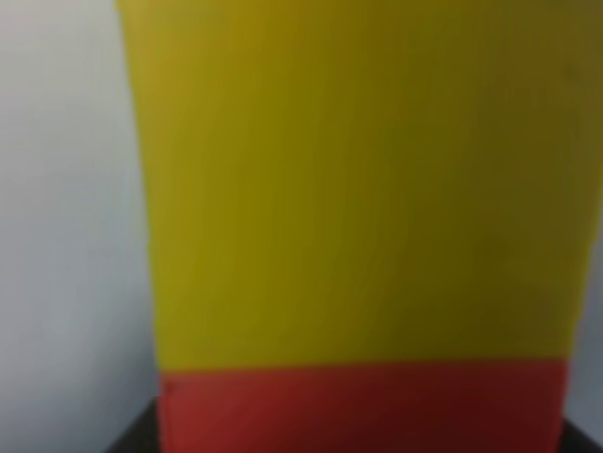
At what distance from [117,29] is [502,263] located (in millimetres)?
51

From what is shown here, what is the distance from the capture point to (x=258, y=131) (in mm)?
74

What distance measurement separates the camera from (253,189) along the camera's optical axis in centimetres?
7.6

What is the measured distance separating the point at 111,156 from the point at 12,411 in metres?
0.041

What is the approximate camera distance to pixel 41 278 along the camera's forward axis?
0.316 feet

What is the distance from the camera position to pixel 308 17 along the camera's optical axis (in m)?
0.070

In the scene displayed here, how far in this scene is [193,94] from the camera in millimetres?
72

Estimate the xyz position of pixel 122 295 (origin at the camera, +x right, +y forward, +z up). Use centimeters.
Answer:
(-2.4, 9.8, -0.9)

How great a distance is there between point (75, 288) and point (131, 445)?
0.022 meters

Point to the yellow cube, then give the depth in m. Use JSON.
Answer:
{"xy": [367, 149], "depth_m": 0.075}

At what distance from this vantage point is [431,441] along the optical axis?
0.089 meters

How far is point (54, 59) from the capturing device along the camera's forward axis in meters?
0.085

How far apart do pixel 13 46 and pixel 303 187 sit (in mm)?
37

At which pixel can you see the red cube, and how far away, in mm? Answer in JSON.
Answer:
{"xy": [362, 440], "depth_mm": 89}

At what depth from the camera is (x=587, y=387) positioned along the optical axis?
0.110 metres

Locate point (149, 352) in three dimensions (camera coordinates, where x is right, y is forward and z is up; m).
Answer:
(-0.021, 0.103, -0.018)
